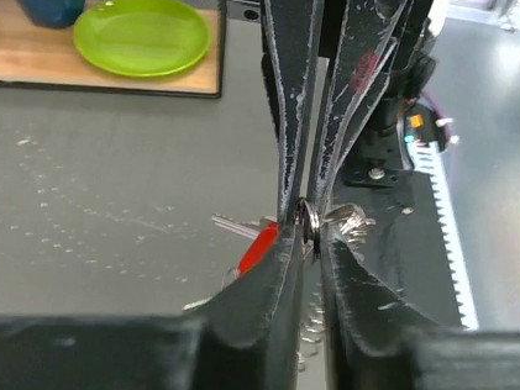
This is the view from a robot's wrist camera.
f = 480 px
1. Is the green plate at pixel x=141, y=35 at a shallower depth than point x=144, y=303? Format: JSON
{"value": false}
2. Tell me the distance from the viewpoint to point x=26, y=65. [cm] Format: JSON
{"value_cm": 54.1}
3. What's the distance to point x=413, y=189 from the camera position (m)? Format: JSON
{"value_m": 0.508}
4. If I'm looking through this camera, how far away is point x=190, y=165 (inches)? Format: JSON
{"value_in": 19.7}
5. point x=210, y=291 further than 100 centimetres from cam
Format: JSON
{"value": false}
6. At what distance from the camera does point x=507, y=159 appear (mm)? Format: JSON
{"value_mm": 552}
